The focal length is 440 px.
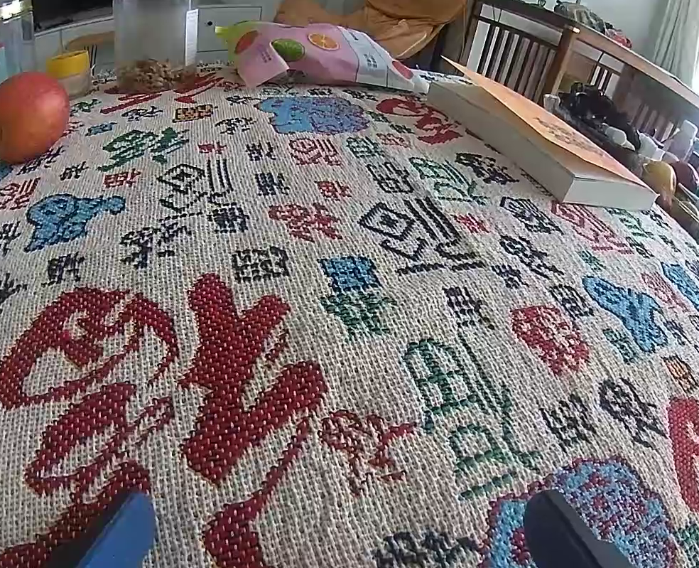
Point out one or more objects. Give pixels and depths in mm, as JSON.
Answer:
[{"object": "apple", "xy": [24, 117], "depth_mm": 220}]

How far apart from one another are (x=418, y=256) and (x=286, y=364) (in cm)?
9.3

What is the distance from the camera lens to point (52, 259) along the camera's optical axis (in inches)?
6.81

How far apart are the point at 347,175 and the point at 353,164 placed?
0.02 metres

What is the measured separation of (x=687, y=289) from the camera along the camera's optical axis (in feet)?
0.84

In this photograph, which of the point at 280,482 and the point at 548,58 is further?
the point at 548,58

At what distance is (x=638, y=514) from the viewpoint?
120 millimetres

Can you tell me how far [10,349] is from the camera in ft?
0.43

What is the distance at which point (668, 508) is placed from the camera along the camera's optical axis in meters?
0.12

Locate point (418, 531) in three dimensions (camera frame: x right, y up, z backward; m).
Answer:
(0.020, -0.069, -0.109)

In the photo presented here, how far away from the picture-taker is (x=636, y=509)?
12.1 cm

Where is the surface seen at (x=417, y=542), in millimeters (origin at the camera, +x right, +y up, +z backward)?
(20, -72, -107)

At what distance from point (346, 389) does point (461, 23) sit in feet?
8.02

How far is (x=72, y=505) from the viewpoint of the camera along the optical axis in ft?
0.32

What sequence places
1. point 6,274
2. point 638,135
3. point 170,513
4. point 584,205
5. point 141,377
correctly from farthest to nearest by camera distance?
1. point 638,135
2. point 584,205
3. point 6,274
4. point 141,377
5. point 170,513

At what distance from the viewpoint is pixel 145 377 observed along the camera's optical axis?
5.29 inches

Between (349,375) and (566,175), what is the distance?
0.24 meters

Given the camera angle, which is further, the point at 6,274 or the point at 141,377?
the point at 6,274
